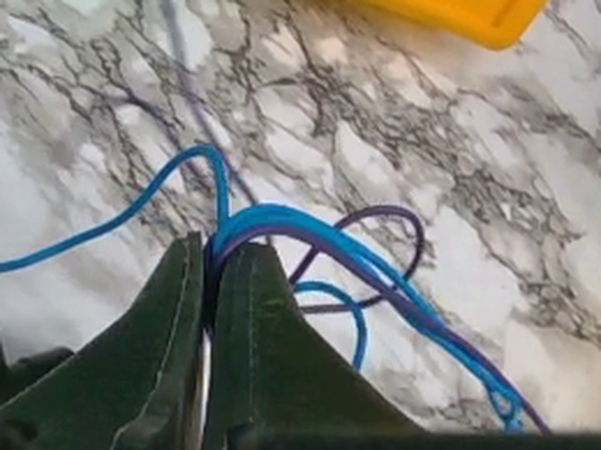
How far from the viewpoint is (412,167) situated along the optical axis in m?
0.369

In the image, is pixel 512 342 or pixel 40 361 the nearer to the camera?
pixel 40 361

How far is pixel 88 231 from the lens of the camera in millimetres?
272

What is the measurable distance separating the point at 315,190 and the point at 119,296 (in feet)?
0.297

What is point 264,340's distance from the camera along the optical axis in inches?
3.98

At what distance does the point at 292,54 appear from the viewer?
0.338 m

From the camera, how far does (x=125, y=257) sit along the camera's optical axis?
0.914 feet

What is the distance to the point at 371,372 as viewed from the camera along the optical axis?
0.335 m

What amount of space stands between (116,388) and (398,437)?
0.058 m

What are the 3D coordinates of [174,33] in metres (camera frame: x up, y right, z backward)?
(0.066, -0.043, -0.304)

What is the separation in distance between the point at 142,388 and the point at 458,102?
0.326 m

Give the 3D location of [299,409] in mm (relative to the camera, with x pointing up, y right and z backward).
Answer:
(-16, 0, -83)

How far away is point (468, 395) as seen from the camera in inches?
14.39

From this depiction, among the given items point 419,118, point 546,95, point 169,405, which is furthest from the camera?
point 546,95

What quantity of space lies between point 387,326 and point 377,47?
0.371 feet

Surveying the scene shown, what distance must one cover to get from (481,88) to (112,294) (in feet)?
0.686

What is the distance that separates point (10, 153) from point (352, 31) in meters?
0.156

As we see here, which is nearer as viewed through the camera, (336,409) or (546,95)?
(336,409)

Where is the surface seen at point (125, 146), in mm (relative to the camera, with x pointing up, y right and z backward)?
(25, -56, -285)

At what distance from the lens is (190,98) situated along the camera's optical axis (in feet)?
0.997

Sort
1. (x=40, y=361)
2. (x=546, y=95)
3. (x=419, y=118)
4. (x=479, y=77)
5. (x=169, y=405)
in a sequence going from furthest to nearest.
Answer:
(x=546, y=95), (x=479, y=77), (x=419, y=118), (x=40, y=361), (x=169, y=405)

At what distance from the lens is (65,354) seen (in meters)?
0.244

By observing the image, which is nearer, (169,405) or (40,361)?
(169,405)
